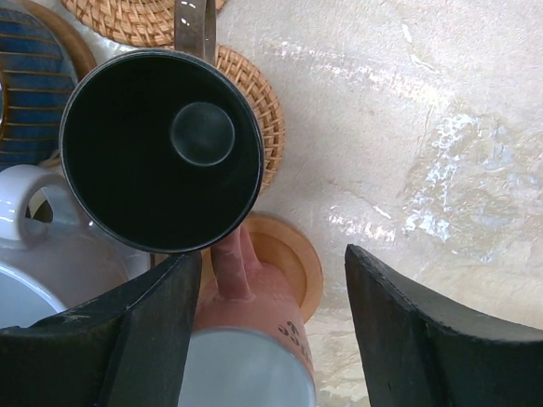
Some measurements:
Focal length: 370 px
How far is pixel [394, 75] away from pixel [303, 389]?
(A) 33.1 centimeters
(B) 16.2 centimeters
(B)
What's the distance to pixel [394, 75] from the camera position?
(A) 42.9 centimeters
(B) 19.7 centimeters
(C) 93.3 centimeters
(D) 202.9 centimeters
(B)
How much distance lies between pixel [166, 291] and pixel [337, 189], point to point?
(A) 6.9 centimeters
(B) 13.7 centimeters
(B)
At what distance from the camera does pixel [303, 389] appear?
(A) 14.3 centimeters
(B) 21.1 centimeters
(C) 31.1 centimeters
(A)
depth of pixel [166, 291]
(A) 5.0 centimeters
(B) 10.2 centimeters
(C) 7.1 centimeters
(D) 14.6 centimeters
(B)
Given 32 centimeters, is pixel [179, 212] nearer the camera than that?
(A) No
(B) Yes
(B)
